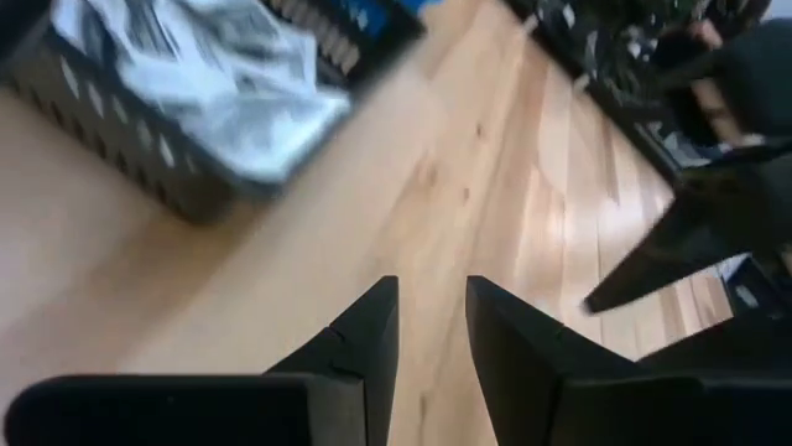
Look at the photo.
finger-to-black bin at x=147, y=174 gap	94 millimetres.
